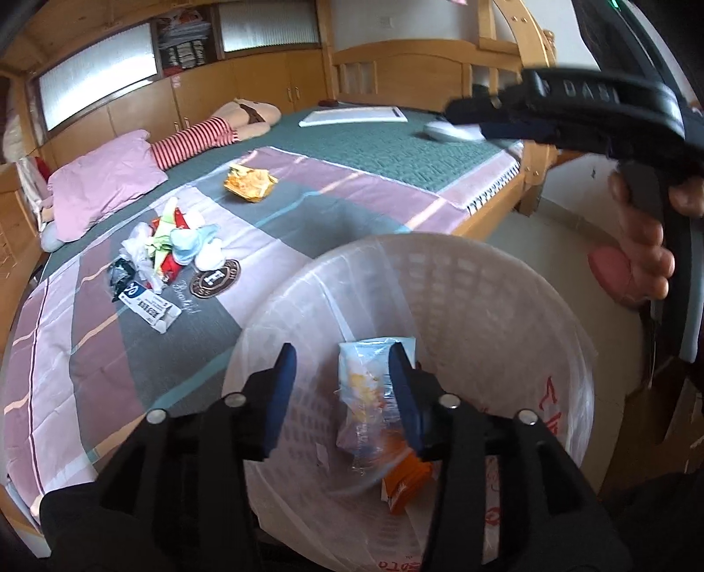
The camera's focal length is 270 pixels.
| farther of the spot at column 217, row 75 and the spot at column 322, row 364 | spot at column 217, row 75 |
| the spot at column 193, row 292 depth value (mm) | 341 |
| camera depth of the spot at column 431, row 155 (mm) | 665 |
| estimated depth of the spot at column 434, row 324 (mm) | 301 |
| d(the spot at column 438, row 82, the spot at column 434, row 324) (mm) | 1367 |
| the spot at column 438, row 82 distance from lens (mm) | 1043 |
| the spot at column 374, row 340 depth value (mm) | 274 |
